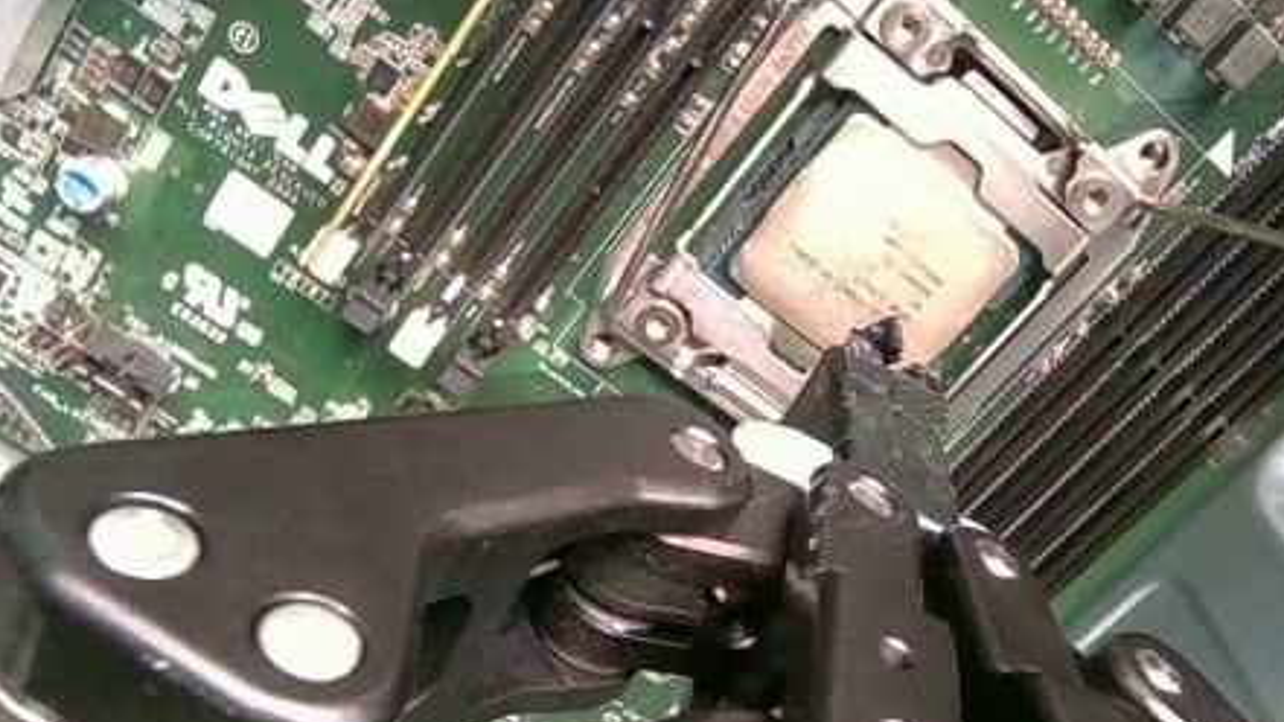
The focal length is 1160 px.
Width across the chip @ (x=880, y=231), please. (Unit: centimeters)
About 4.2 centimeters.
